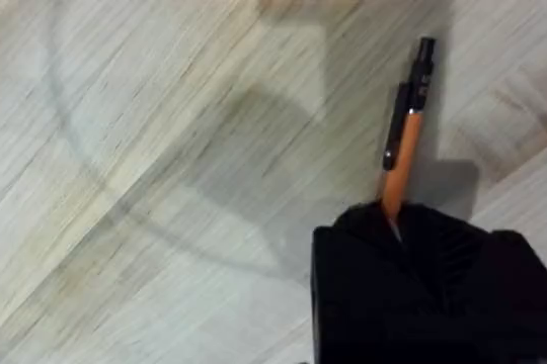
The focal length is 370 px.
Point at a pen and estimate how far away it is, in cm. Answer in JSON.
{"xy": [412, 89], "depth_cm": 18.0}
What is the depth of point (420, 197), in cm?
20.5
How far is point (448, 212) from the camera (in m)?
0.209
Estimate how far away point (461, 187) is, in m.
0.203
